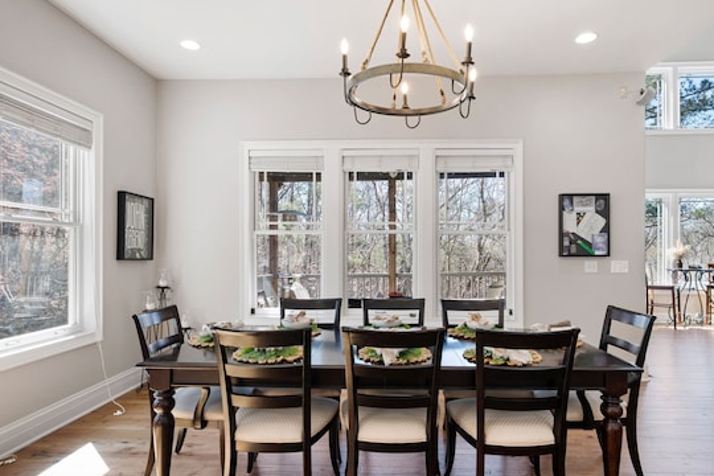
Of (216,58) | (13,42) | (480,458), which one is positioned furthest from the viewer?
(216,58)

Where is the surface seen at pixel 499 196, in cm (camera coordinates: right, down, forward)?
(145, -42, 410)

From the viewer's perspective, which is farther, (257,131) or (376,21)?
(257,131)

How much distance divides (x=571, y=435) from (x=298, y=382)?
2.11 metres

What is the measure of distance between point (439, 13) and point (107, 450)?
3735mm

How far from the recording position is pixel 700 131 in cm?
716

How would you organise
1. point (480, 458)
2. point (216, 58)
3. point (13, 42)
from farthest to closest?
1. point (216, 58)
2. point (13, 42)
3. point (480, 458)

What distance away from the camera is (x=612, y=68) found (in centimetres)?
386

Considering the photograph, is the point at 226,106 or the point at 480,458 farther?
the point at 226,106

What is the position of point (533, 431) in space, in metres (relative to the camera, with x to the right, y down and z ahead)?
(0.81, 0.89, 1.79)

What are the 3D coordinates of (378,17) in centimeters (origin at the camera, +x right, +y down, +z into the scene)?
(17, -161, 306)

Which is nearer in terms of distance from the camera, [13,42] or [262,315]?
[13,42]

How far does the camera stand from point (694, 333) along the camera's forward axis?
599 centimetres

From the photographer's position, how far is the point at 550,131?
157 inches

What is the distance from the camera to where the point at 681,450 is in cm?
251

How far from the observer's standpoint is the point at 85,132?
3293 mm

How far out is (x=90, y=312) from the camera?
10.9 ft

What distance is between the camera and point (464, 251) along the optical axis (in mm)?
4095

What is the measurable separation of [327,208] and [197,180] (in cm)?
135

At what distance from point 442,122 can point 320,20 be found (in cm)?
152

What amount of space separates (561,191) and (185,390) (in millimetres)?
3659

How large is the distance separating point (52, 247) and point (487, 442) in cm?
325

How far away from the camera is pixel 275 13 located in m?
3.06
